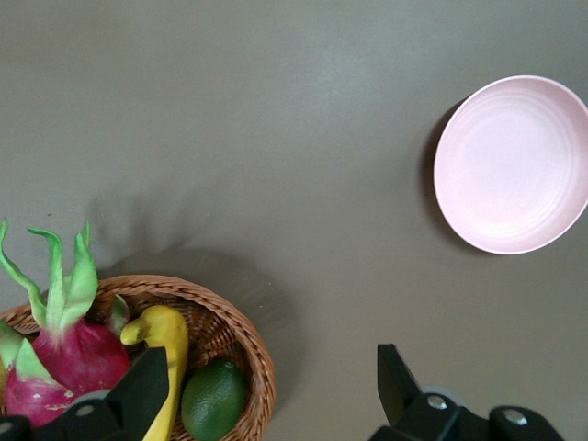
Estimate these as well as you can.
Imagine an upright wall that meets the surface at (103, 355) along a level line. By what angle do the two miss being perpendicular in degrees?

approx. 70 deg

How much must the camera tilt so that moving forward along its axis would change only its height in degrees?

approx. 10 deg

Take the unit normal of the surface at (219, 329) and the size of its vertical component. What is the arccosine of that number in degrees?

approx. 8 deg

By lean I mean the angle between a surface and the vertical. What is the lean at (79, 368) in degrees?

approx. 47 deg

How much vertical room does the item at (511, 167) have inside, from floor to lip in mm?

approx. 16 mm

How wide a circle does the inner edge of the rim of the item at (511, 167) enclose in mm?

approx. 194 mm

